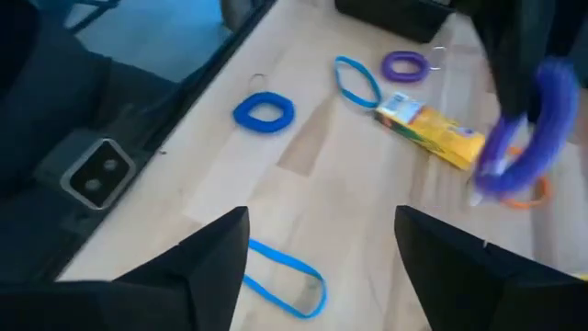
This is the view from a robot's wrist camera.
If someone denied that the yellow packet at <411, 118> is farther from the camera than the purple coil at <558, 85>, would they be wrong or right?
Answer: wrong
Which statement about distance from the camera is false: the yellow packet at <411, 118> is nearer or the purple coil at <558, 85> is nearer?
Answer: the yellow packet is nearer
Someone who gets it right says the yellow packet at <411, 118> is on which side of the gripper in the camera view, right or left?
Answer: right
